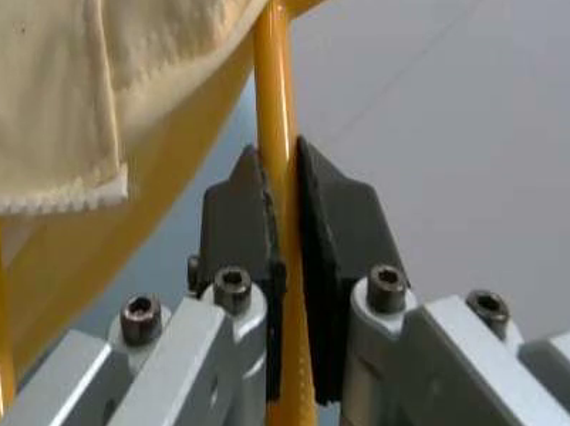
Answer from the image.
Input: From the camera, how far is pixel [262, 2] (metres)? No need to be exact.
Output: approximately 0.14 metres
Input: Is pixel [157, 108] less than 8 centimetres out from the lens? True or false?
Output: false
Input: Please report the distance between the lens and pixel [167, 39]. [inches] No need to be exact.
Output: approximately 5 inches
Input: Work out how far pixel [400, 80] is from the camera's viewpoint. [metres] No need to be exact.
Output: approximately 0.67 metres
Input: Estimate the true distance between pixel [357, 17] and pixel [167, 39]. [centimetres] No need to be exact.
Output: approximately 58 centimetres
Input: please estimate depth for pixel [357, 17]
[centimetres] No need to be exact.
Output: approximately 67 centimetres
